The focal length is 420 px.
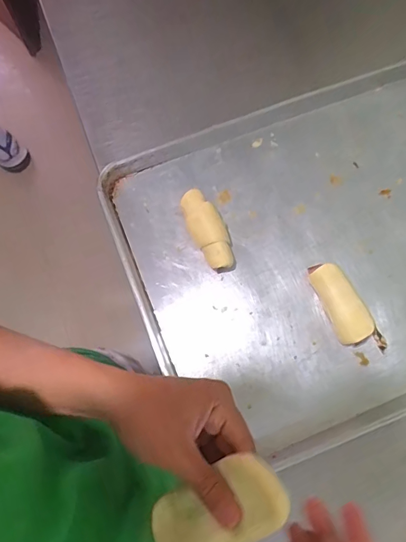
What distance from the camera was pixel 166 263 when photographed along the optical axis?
0.53m

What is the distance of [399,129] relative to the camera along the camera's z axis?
57.5 centimetres

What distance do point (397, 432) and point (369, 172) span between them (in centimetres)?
32.8

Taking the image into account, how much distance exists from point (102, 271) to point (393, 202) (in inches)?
64.02

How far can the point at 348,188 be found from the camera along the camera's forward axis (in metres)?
0.55

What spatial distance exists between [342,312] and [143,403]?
10.47 inches

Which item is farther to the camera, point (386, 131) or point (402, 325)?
point (386, 131)

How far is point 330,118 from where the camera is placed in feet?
1.88

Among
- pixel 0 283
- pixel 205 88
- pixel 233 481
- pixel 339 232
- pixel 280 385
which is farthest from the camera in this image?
pixel 0 283

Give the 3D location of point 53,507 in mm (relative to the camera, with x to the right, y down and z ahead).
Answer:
(-89, 141, 248)

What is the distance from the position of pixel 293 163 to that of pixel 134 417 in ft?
1.31

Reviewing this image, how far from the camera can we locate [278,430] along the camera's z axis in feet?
1.54

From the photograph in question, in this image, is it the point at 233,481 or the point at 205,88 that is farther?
the point at 205,88

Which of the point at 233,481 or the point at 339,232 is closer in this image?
the point at 233,481

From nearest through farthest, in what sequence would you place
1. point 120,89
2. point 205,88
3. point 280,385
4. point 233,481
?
point 233,481, point 280,385, point 120,89, point 205,88

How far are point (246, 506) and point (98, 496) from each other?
10.9 cm

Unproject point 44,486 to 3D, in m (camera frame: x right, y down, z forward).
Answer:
(-0.096, 0.131, 0.253)

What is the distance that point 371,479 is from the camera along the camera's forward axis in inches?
18.01

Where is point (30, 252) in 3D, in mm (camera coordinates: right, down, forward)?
(-813, -88, 1960)

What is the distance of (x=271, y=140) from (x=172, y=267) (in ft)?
0.74

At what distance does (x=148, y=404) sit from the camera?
0.32m

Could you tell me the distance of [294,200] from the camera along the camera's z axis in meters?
0.55

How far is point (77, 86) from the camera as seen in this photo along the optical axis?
600 mm
